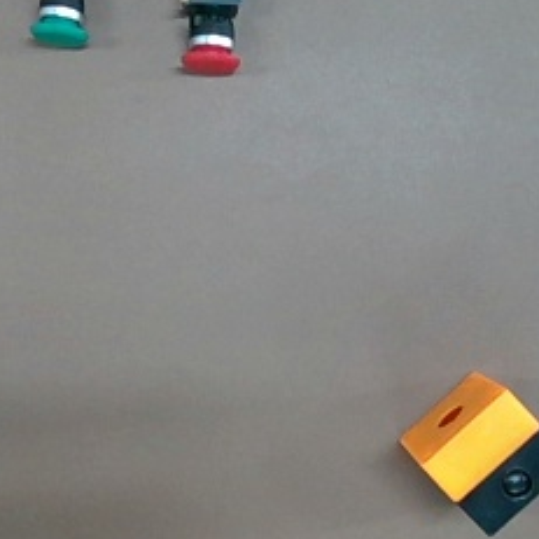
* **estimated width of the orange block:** 73mm
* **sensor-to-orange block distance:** 563mm
